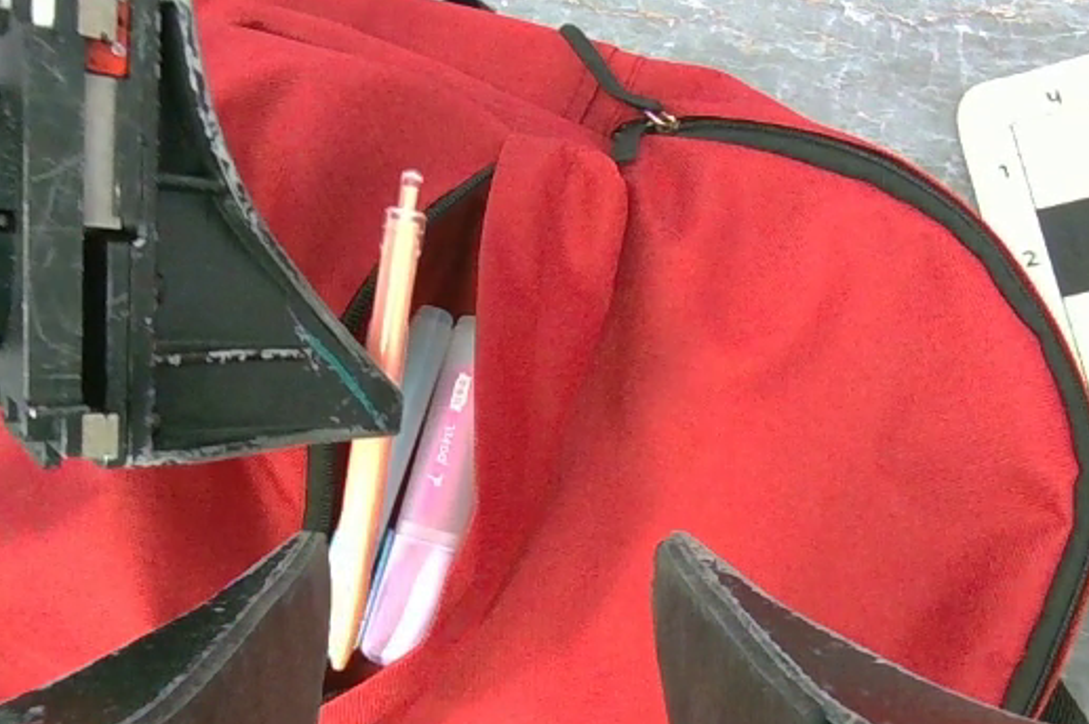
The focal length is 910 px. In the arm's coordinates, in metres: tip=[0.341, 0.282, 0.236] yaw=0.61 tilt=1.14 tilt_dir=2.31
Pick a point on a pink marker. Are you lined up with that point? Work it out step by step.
Pink marker: at (441, 480)
Spot straight below the gripper: (652, 618)
Gap right in the picture: about -0.054 m
Gap up in the picture: about 0.039 m
Picture right, in the arm's axes = (cos(yaw), sin(yaw)) = (cos(0.61), sin(0.61)) = (0.820, 0.573)
Picture up, in the arm's axes = (-sin(yaw), cos(yaw)) = (-0.573, 0.820)
Move = gap right * picture right + gap up * picture up = -0.054 * (0.820, 0.573) + 0.039 * (-0.573, 0.820) = (-0.067, 0.001) m
Goal = tip + move = (0.341, 0.282) + (-0.067, 0.001) = (0.274, 0.283) m
Distance to move = sqrt((-0.067)^2 + 0.001^2) = 0.067 m
Lined up (within 0.02 m)? 0.067 >= 0.02, so no
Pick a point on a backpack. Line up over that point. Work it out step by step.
Backpack: at (782, 381)
Spot straight below the gripper: (652, 618)
Gap right in the picture: about 0.053 m
Gap up in the picture: about 0.071 m
Picture right, in the arm's axes = (cos(yaw), sin(yaw)) = (cos(0.61), sin(0.61)) = (0.820, 0.573)
Picture up, in the arm's axes = (-sin(yaw), cos(yaw)) = (-0.573, 0.820)
Move = gap right * picture right + gap up * picture up = 0.053 * (0.820, 0.573) + 0.071 * (-0.573, 0.820) = (0.003, 0.089) m
Goal = tip + move = (0.341, 0.282) + (0.003, 0.089) = (0.344, 0.371) m
Distance to move = sqrt(0.003^2 + 0.089^2) = 0.089 m
Lined up to begin with (within 0.02 m)? 0.089 >= 0.02, so no
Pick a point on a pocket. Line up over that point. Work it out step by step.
Pocket: at (533, 280)
Spot straight below the gripper: (652, 618)
Gap right in the picture: about -0.019 m
Gap up in the picture: about 0.098 m
Picture right, in the arm's axes = (cos(yaw), sin(yaw)) = (cos(0.61), sin(0.61)) = (0.820, 0.573)
Picture up, in the arm's axes = (-sin(yaw), cos(yaw)) = (-0.573, 0.820)
Move = gap right * picture right + gap up * picture up = -0.019 * (0.820, 0.573) + 0.098 * (-0.573, 0.820) = (-0.072, 0.069) m
Goal = tip + move = (0.341, 0.282) + (-0.072, 0.069) = (0.269, 0.351) m
Distance to move = sqrt((-0.072)^2 + 0.069^2) = 0.100 m
Lined up to begin with (within 0.02 m)? 0.100 >= 0.02, so no
